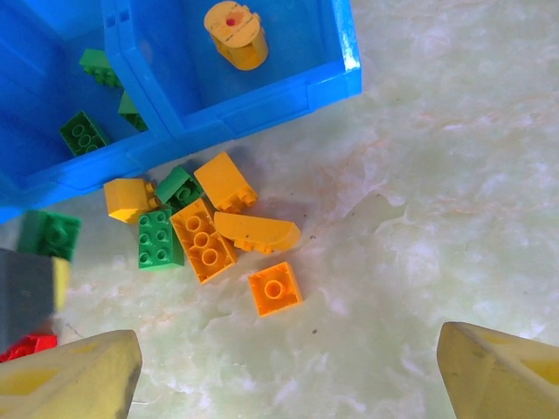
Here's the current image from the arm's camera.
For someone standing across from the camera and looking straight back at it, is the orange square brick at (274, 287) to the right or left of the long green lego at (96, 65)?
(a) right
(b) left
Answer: (b) left
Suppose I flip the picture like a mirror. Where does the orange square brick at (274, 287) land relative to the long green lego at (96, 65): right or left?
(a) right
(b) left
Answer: (b) left
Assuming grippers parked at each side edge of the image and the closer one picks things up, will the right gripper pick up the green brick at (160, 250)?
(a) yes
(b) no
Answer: (b) no
